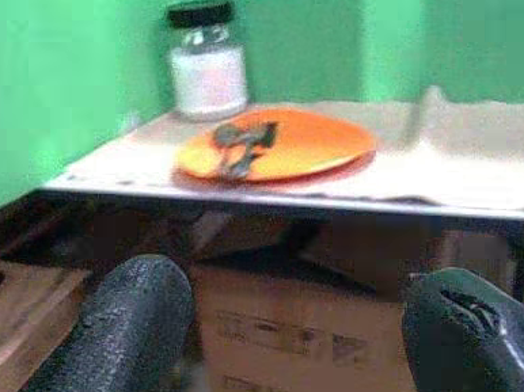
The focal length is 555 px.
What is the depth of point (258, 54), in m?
0.806
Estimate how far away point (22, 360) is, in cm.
63.2
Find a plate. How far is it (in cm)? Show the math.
Position in the image: (277, 146)
Opposite edges: (179, 150), (375, 139)
Size in the image = √((375 - 179)² + (150 - 139)²) = 196 px
Physical size ≈ 22.2 cm
Depth = focal length · physical size / size in the image = 555 · 22.2 / 196 = 62.9 cm
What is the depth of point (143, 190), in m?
0.575
